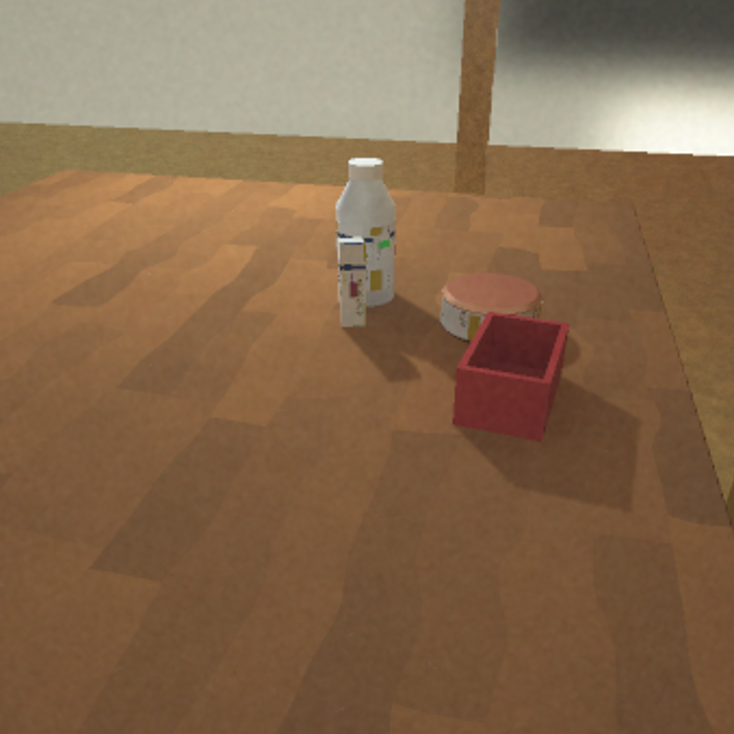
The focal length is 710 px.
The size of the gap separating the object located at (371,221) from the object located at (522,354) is 14.0 centimeters.
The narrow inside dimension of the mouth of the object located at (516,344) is 5.1 centimeters.
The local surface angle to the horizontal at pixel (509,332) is 90 deg.
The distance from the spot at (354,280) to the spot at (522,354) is 15.7 centimeters.
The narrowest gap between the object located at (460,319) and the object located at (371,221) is 6.0 centimeters.
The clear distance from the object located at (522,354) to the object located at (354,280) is 11.6 centimeters.
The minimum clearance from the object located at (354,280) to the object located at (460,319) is 6.6 centimeters.
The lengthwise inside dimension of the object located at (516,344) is 8.5 centimeters.
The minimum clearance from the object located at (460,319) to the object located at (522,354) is 2.5 centimeters.
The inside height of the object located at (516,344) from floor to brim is 3.9 centimeters.
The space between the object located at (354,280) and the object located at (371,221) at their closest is 2.8 centimeters.
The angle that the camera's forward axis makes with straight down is 61 deg.
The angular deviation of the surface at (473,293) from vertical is 89 deg.
